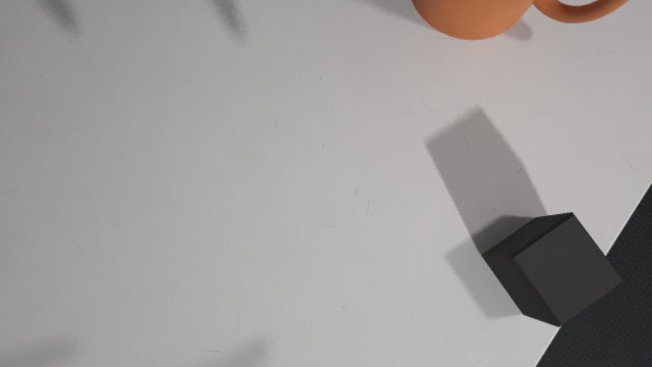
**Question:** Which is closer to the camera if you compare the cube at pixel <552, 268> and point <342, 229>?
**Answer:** The cube at pixel <552, 268>.

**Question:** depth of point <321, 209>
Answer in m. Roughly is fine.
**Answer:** 0.26 m.

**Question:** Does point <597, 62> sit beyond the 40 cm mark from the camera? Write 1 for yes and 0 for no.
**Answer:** 0

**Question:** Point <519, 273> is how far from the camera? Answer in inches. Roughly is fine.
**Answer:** 8 in.

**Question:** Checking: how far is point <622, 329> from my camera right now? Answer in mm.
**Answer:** 1072 mm.

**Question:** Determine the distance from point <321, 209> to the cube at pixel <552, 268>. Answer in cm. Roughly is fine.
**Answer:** 13 cm.

